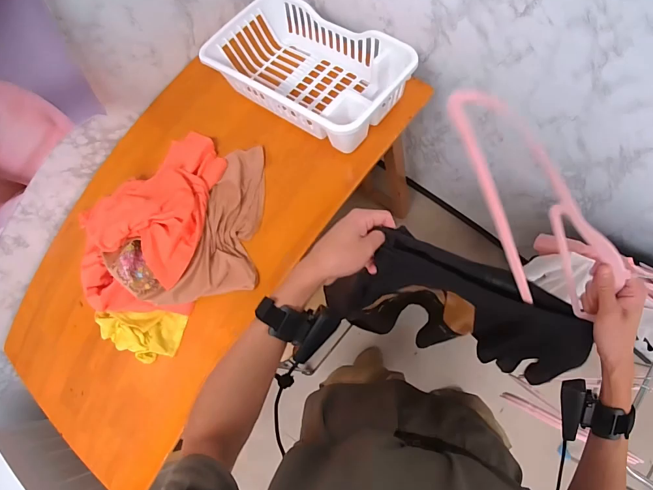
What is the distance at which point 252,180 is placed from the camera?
0.817m

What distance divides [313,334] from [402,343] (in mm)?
1008

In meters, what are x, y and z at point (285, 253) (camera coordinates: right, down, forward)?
(-0.079, 0.016, 0.771)

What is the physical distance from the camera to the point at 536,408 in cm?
65.6

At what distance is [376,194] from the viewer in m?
1.411

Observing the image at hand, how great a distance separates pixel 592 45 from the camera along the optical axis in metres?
0.507

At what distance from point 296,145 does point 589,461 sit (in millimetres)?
772

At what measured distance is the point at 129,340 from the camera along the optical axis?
0.717m

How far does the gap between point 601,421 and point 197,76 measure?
1053 mm

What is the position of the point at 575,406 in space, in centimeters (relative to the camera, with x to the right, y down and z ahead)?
(26.6, 17.5, 34.9)

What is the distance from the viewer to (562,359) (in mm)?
465

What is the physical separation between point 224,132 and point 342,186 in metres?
0.303

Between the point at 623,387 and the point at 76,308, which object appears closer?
the point at 623,387

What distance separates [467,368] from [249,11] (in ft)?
4.212

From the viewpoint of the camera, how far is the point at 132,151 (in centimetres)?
87.9

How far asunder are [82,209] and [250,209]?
451mm

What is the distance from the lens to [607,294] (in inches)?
12.40

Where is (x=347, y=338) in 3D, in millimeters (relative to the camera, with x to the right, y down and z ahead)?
(71, 334, 1406)

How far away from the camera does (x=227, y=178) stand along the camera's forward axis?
32.02 inches
